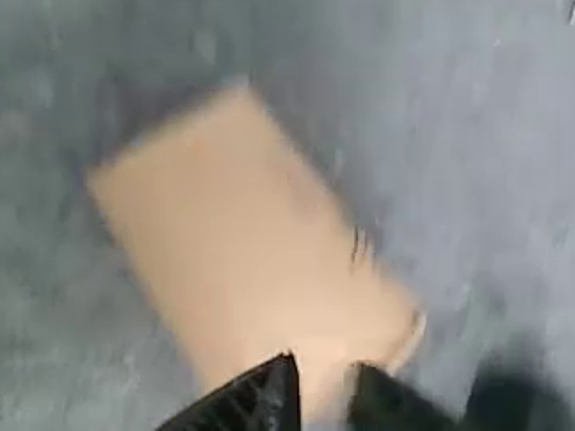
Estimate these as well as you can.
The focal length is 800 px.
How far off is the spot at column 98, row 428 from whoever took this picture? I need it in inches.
9.9
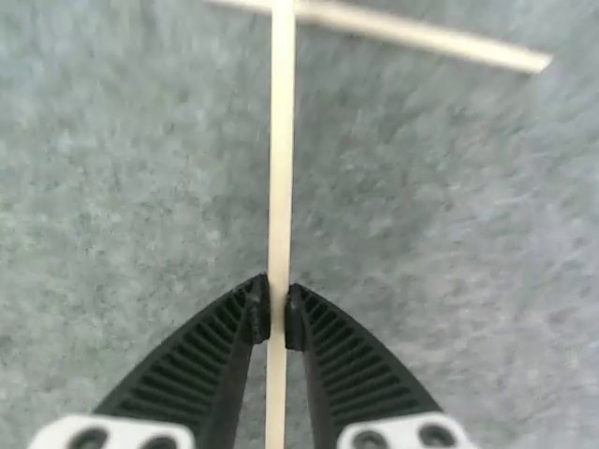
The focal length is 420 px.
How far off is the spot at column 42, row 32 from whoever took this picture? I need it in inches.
5.0
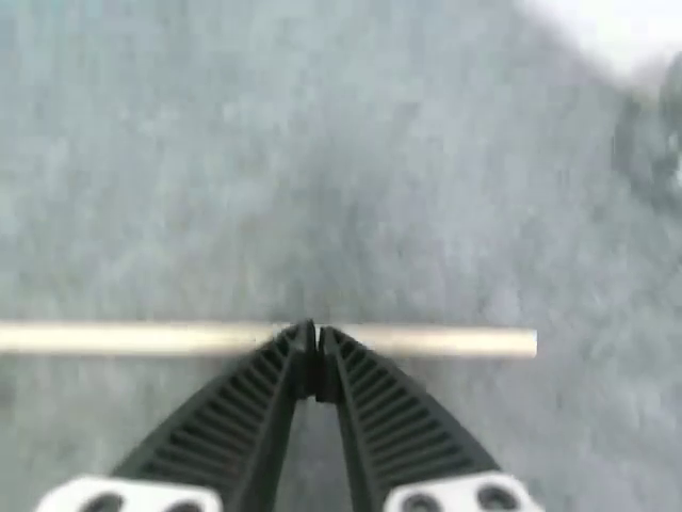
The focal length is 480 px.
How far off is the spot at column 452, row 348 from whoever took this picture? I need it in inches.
5.8
